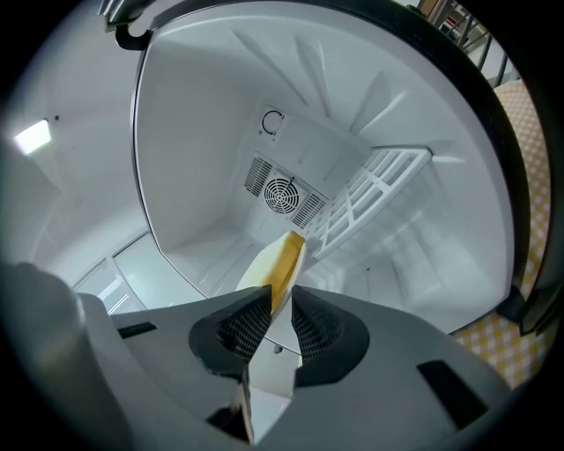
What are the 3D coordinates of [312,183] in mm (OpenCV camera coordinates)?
(59, -78, 251)

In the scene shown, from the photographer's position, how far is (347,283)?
11.35 inches

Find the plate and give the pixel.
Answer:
(296, 269)

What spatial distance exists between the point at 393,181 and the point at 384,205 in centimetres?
1.8

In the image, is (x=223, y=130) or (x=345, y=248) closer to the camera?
(x=223, y=130)

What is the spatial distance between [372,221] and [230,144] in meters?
0.323

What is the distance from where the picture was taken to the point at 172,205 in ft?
0.656

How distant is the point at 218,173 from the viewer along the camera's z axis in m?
0.258

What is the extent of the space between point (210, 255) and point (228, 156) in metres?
0.233

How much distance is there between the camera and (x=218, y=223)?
37.1cm

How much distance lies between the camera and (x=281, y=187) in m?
0.273

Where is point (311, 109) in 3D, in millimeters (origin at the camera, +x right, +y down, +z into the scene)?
(47, -183, 173)

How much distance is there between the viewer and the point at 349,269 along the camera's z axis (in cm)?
31.0

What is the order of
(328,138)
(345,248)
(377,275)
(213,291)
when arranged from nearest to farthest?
1. (328,138)
2. (377,275)
3. (213,291)
4. (345,248)

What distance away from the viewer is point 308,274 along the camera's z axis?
1.253 ft

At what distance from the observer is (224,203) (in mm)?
352

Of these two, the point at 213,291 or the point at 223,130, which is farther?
the point at 213,291

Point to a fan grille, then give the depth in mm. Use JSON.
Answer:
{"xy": [280, 193], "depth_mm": 279}

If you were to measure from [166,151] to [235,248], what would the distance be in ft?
0.894
